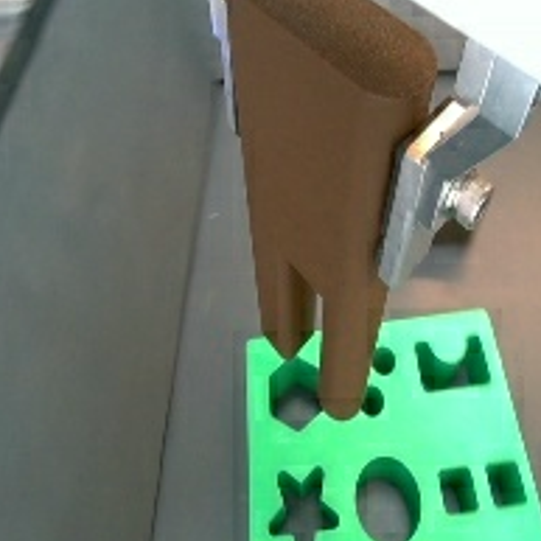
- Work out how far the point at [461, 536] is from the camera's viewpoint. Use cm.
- 33.0 centimeters
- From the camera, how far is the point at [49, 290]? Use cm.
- 39.3 centimeters
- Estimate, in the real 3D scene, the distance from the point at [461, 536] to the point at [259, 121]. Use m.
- 0.305 meters
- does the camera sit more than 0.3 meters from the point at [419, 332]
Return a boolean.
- true
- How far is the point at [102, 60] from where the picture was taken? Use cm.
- 50.5 centimeters
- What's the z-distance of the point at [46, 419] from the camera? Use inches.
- 14.3 inches
